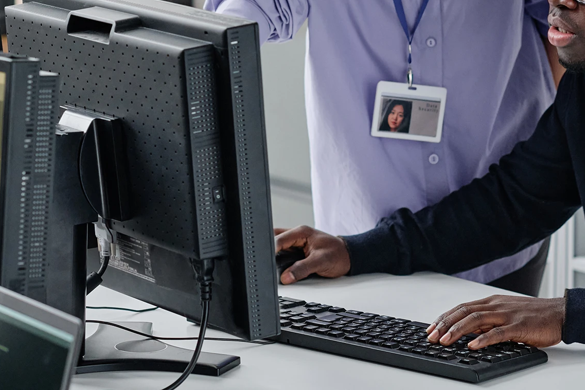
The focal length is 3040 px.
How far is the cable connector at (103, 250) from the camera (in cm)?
375.1
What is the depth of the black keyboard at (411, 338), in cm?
376.8
